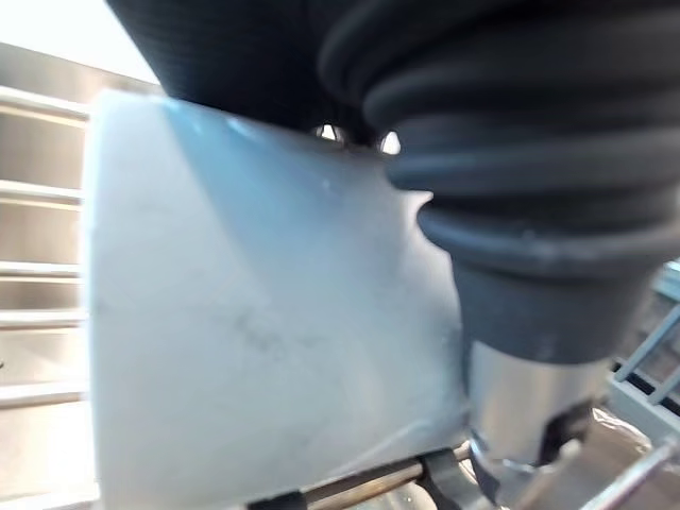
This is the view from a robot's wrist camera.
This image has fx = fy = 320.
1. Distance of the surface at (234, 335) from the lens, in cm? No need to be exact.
6 cm
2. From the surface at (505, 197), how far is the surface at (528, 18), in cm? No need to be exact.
2 cm
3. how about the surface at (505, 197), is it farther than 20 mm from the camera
yes
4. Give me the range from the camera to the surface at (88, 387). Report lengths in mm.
58 mm
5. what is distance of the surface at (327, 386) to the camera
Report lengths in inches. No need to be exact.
3 in
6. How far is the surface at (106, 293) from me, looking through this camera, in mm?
55 mm
